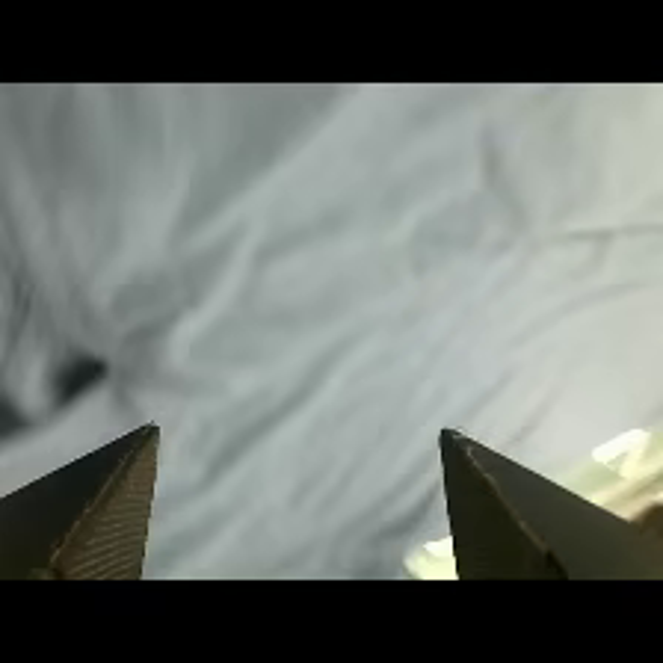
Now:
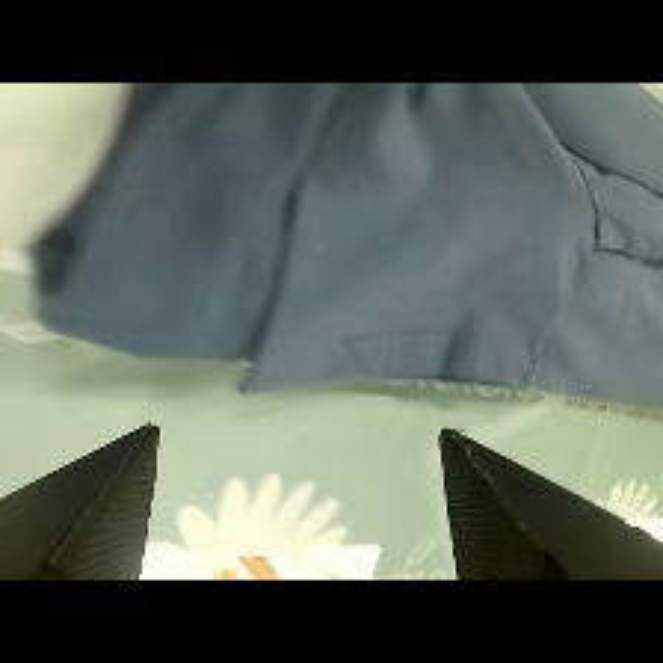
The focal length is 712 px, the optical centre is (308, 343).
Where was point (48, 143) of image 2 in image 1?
out of view
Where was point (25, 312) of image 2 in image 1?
out of view
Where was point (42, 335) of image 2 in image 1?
out of view
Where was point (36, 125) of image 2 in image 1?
out of view
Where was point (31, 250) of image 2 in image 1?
out of view
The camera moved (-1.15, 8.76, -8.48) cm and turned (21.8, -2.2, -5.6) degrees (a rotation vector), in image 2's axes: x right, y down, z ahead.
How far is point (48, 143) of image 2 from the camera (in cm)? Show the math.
Same point in image 1: out of view, so can't triangulate
Depth ≈ 23.4 cm
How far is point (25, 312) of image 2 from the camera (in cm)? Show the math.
Same point in image 1: out of view, so can't triangulate
Depth ≈ 24.4 cm
